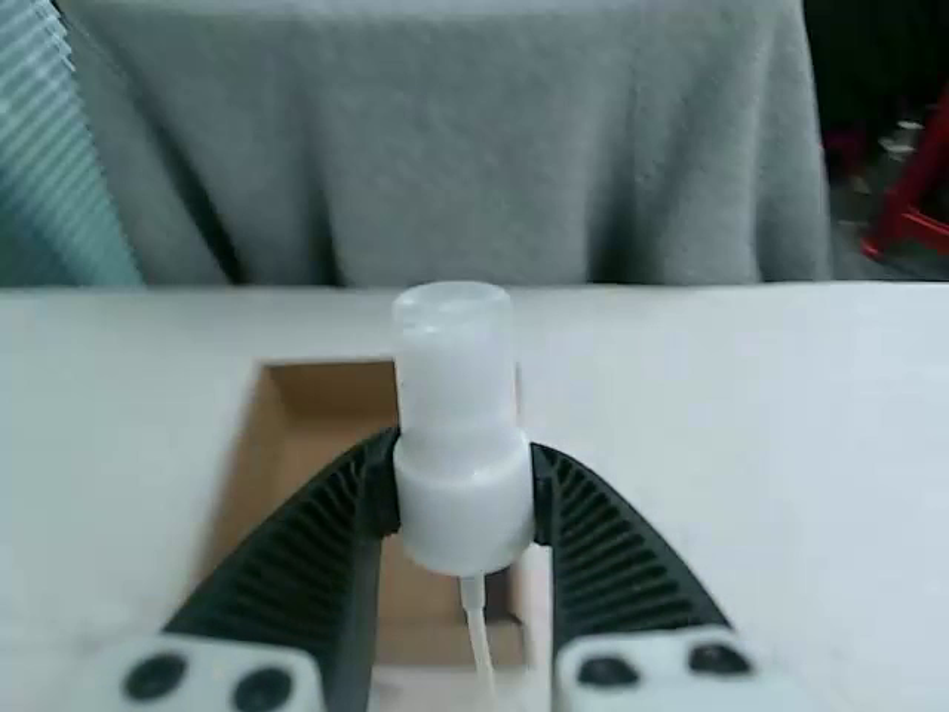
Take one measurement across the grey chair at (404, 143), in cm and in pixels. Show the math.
Real size ≈ 52.5 cm
Endpoints: (97, 143), (819, 143)
Size in pixels = 819 - 97 = 722 px
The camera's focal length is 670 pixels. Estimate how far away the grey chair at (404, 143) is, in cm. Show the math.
Distance = focal length × real size / size in pixels = 670 × 52.5 / 722 = 48.7 cm
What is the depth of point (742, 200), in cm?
49.9
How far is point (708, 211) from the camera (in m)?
0.499
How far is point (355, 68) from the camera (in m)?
0.423
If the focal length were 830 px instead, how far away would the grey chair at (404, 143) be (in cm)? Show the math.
Distance = focal length × real size / size in pixels = 830 × 52.5 / 722 = 60.4 cm
